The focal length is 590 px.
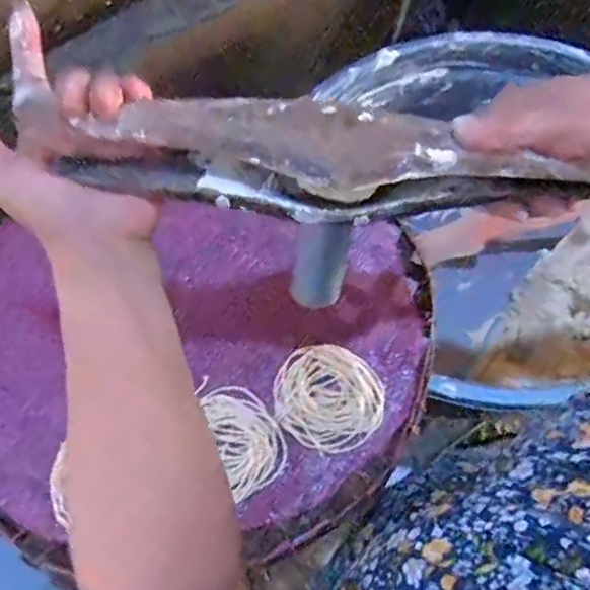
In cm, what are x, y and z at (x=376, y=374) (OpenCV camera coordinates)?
(5.9, 5.8, 43.1)

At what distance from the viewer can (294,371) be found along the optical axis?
0.43 meters

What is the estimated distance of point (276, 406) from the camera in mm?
422

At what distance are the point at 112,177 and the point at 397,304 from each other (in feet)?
0.77

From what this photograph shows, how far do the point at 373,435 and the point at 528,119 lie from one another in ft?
0.73

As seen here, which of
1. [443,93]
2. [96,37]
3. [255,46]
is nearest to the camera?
[443,93]

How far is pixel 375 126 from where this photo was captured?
12.31 inches

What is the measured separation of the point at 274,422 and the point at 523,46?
491 millimetres

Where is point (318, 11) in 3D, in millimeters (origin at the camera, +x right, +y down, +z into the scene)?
(36, -423, 888)

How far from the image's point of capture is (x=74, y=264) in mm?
315

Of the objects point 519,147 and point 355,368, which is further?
point 355,368

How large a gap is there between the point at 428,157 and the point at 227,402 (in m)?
0.22

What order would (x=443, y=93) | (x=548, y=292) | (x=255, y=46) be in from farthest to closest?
(x=255, y=46)
(x=443, y=93)
(x=548, y=292)

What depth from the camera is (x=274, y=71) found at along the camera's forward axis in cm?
92.9

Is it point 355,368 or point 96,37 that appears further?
point 96,37

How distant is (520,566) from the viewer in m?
0.26

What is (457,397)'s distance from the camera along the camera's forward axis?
455mm

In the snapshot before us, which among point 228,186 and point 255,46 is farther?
point 255,46

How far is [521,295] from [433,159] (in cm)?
38.2

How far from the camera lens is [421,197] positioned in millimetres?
333

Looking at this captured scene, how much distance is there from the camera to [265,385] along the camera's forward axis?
17.02 inches

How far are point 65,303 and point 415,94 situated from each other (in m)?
0.50

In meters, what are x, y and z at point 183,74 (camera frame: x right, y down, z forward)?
(-0.164, -0.327, 0.881)
